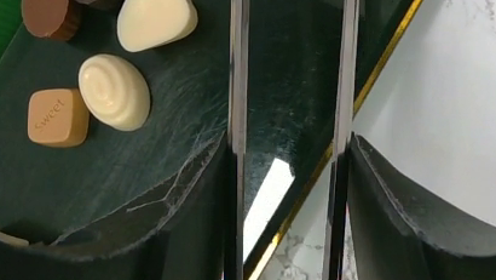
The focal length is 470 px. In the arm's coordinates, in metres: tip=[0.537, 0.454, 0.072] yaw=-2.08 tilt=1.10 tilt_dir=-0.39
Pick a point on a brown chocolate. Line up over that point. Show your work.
Brown chocolate: pixel (50, 10)
Where the gripper would land: (315, 156)
Error right in the picture ≈ -0.118 m
Error up in the picture ≈ 0.067 m
Picture right, in the arm's axes = (cos(yaw), sin(yaw)) = (cos(-2.08), sin(-2.08)) = (-0.487, -0.873)
Picture up, in the arm's axes = (-sin(yaw), cos(yaw)) = (0.873, -0.487)
Move = error right * picture right + error up * picture up = -0.118 * (-0.487, -0.873) + 0.067 * (0.873, -0.487) = (0.116, 0.070) m
New position = tip + move = (0.537, 0.454) + (0.116, 0.070) = (0.653, 0.524) m
Distance to move = sqrt(0.116^2 + 0.070^2) = 0.135 m
Lined up before moving (within 0.02 m)? 0.135 >= 0.02, so no
